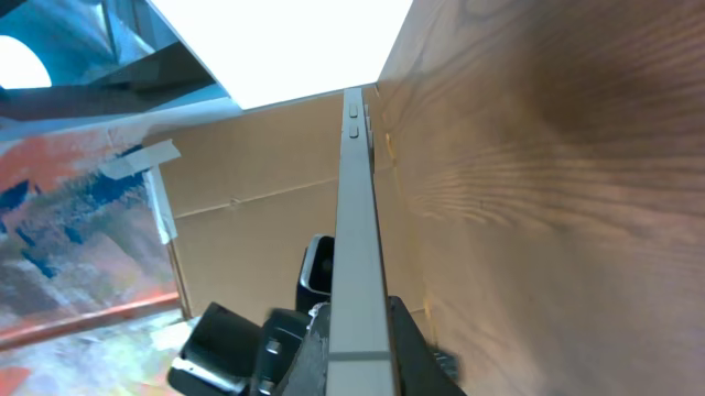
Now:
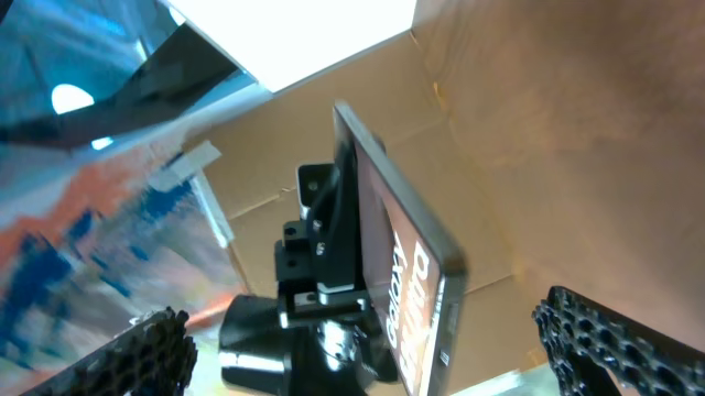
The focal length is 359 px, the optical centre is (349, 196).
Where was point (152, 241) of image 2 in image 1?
[90, 225]
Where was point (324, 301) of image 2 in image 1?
moved
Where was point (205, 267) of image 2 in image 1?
[141, 260]
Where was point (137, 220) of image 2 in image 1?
[78, 202]
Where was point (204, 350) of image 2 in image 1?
[122, 341]
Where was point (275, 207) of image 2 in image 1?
[224, 216]
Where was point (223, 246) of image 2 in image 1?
[164, 243]
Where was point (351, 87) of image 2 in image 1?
[315, 121]
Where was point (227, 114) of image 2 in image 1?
[194, 120]
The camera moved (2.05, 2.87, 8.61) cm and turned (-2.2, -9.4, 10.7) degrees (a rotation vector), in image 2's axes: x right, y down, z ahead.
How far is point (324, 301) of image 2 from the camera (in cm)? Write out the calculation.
Match in image 1: it moved, so can't triangulate
Depth ≈ 19.9 cm
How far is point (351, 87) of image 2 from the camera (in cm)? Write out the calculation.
Match in image 1: (315, 121)
Lens distortion: small
With the camera's turn undone = (315, 121) rotated by (2.2, 9.4, -10.7) degrees = (359, 109)
Disparity in y = 109 - 87 = 22 px
Pixels from centre = 109 - 196 = -87 px
Depth = (focal length * move down - pixels from centre * move ahead) / disparity = (359 * 2.87 - (-87) * 8.61) / 22 = (1030.33 - (-749.07)) / 22 = 1779.4 / 22 = 80.9 cm
